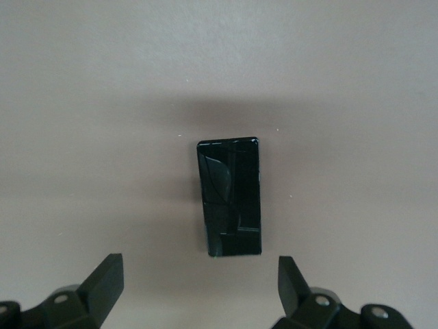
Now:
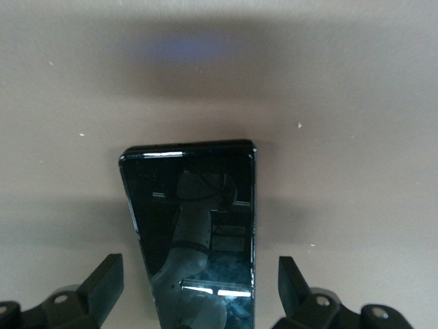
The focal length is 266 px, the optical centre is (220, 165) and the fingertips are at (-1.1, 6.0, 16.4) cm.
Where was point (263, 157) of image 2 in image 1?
[262, 146]
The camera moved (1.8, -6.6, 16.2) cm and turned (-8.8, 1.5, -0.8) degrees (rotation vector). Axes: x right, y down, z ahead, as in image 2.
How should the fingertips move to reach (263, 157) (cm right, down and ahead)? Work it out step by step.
Same point in image 1: (262, 146)
Lens distortion: small
Without the rotation = (262, 146) rotated by (8.8, -1.5, 0.8) degrees = (256, 105)
Parallax in y = 105 - 157 = -52 px
Pixels from centre = 105 - 165 = -60 px
Depth = (focal length * move down - pixels from centre * move ahead) / parallax = (266 * (-6.6) - (-60) * 16.2) / (-52) = (-1755.6 - (-972)) / (-52) = -783.6 / (-52) = 15.1 cm
Right of the camera = (x - centre x) * depth / focal length = (263 - 220) * 15.1 / 266 = 2.4 cm
Down from the camera = (y - centre y) * depth / focal length = (157 - 165) * 15.1 / 266 = -0.5 cm
Offset = (right, down, depth) - fingertips = (2.4, -0.5, 15.1) - (-1.1, 6.0, 16.4) = (3.5, -6.5, -1.3) cm
Between the fingers? no
